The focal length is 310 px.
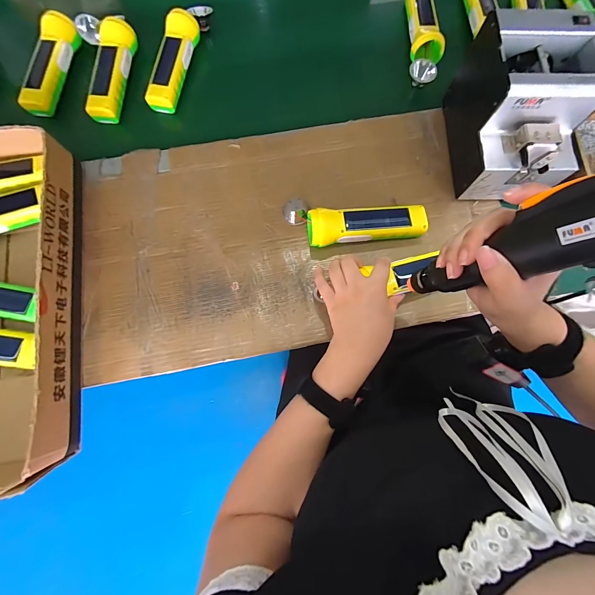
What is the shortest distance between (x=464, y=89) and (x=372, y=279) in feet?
0.999

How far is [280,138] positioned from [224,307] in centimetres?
27.7

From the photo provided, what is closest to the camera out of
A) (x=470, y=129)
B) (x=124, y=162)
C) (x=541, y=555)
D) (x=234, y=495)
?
(x=541, y=555)

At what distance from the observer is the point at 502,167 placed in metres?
0.384

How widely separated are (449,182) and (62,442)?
61.0cm

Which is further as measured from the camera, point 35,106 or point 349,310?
point 35,106

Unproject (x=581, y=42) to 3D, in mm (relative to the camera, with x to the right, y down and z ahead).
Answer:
(344, -309, 349)

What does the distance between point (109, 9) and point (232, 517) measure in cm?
93.4

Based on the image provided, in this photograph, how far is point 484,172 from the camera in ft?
1.269

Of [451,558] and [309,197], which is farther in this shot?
[309,197]

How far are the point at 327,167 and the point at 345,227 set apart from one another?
12.1 cm

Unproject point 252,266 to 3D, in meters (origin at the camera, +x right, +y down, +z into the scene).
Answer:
(-0.064, -0.046, 0.438)

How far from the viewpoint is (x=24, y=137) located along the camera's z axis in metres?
0.401

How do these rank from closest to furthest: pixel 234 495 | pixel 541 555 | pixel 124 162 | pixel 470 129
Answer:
1. pixel 541 555
2. pixel 234 495
3. pixel 470 129
4. pixel 124 162

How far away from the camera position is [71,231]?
1.386 ft

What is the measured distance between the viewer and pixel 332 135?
0.474m

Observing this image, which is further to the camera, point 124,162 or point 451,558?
point 124,162

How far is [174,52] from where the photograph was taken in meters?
0.486

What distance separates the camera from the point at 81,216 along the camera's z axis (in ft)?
1.475

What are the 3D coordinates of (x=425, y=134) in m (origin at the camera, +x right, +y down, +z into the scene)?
(0.208, -0.264, 0.480)

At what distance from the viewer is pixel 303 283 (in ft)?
1.424

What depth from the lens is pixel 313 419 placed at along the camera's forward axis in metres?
0.334

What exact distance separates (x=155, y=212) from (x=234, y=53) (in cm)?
47.6
